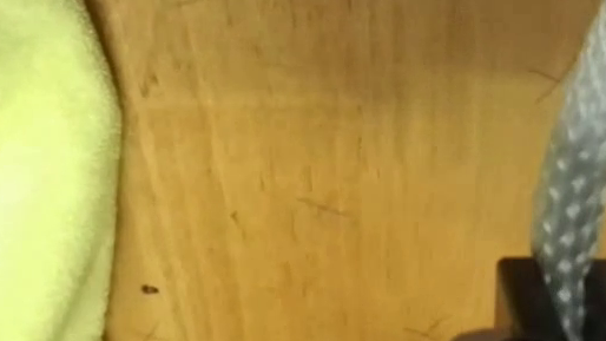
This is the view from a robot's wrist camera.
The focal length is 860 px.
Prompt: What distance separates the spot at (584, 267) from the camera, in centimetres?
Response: 15.4 cm

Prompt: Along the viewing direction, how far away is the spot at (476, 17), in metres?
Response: 0.242 m

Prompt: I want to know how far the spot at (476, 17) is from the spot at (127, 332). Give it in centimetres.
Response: 17.7 cm

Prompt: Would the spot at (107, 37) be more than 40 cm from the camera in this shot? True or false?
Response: false

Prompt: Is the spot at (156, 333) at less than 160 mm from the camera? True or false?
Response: false

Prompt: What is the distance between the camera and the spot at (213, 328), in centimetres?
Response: 32.5 cm

